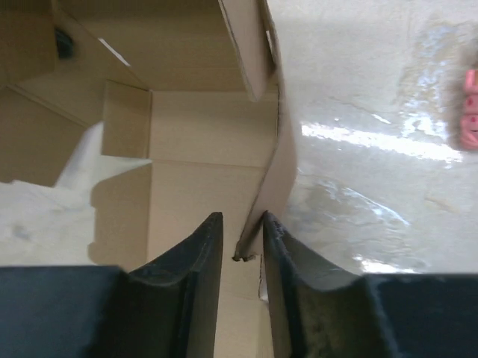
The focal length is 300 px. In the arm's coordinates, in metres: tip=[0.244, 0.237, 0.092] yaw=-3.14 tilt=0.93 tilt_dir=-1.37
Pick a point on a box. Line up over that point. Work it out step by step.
Box: pixel (176, 76)
Going straight down, the gripper lands at: (269, 209)
Gap right in the picture ~ -0.062 m
Gap up in the picture ~ 0.096 m
Picture right, in the arm's axes = (cos(yaw), sin(yaw)) = (cos(-3.14), sin(-3.14)) = (-1.000, -0.002)
Picture up, in the arm's axes = (-sin(yaw), cos(yaw)) = (0.002, -1.000)
Move = gap right * picture right + gap up * picture up = -0.062 * (-1.000, -0.002) + 0.096 * (0.002, -1.000) = (0.062, -0.096) m
Target = tip + move = (0.244, 0.237) + (0.062, -0.096) = (0.306, 0.141) m
Distance to move = sqrt(0.062**2 + (-0.096)**2) = 0.114 m
Already lined up (within 0.02 m)? 0.114 >= 0.02, so no
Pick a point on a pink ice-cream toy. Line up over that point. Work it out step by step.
Pink ice-cream toy: pixel (467, 139)
Going straight down, the gripper lands at: (269, 209)
Gap right in the picture ~ 0.127 m
Gap up in the picture ~ 0.047 m
Picture right, in the arm's axes = (cos(yaw), sin(yaw)) = (cos(-3.14), sin(-3.14)) = (-1.000, -0.002)
Picture up, in the arm's axes = (-sin(yaw), cos(yaw)) = (0.002, -1.000)
Move = gap right * picture right + gap up * picture up = 0.127 * (-1.000, -0.002) + 0.047 * (0.002, -1.000) = (-0.127, -0.047) m
Target = tip + move = (0.244, 0.237) + (-0.127, -0.047) = (0.117, 0.190) m
Distance to move = sqrt((-0.127)**2 + (-0.047)**2) = 0.135 m
Already lined up (within 0.02 m)? 0.135 >= 0.02, so no
